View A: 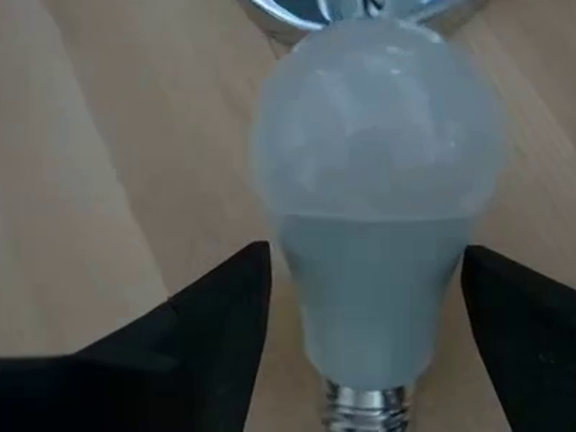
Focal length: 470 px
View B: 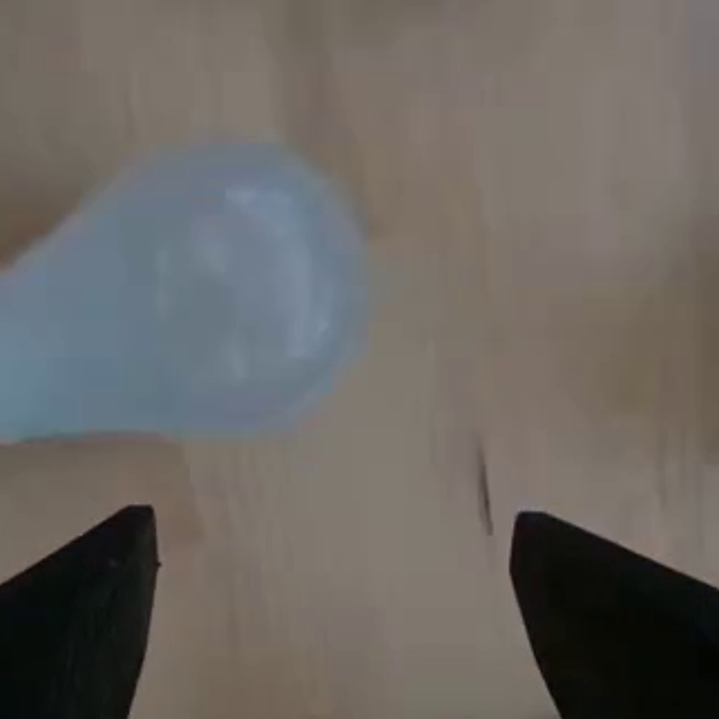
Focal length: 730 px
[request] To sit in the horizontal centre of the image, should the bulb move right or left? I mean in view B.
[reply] Right.
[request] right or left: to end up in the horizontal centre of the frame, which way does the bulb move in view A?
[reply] Left.
